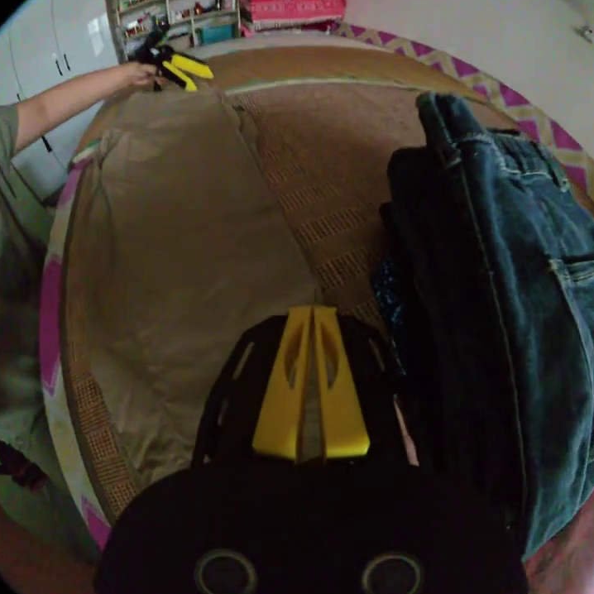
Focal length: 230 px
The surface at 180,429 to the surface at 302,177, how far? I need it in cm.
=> Roughly 44.2 cm.
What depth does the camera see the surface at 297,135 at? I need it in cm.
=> Roughly 47.9 cm.
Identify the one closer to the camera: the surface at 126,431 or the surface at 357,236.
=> The surface at 126,431.
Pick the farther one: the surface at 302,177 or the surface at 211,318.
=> The surface at 302,177.
